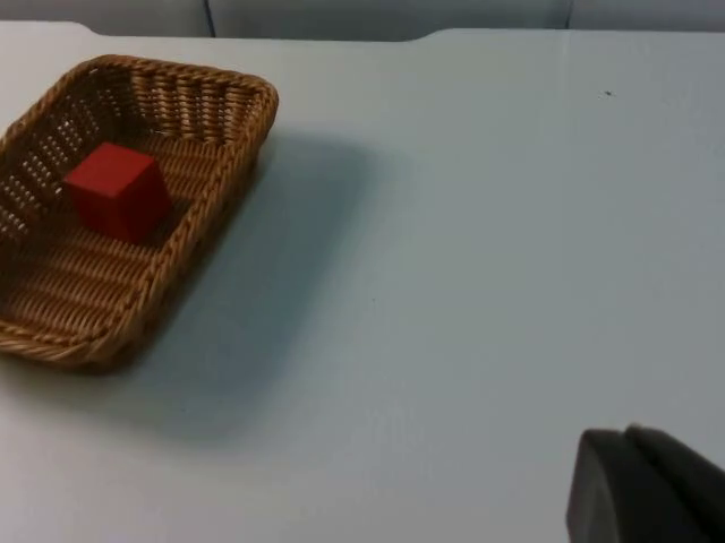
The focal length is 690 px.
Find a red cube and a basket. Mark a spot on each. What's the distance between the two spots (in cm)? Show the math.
Red cube: at (117, 191), depth ~ 51.2 cm
Basket: at (84, 293), depth ~ 51.0 cm
Offset across the image ~ 7.9 cm
Depth offset = 51.2 - 51.0 = 0.2 cm
Total distance = sqrt(offset across the image**2 + depth offset**2) = sqrt(7.9**2 + 0.2**2) = 7.9 cm
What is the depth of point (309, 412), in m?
0.447
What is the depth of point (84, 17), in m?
0.834
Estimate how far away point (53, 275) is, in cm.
52.3
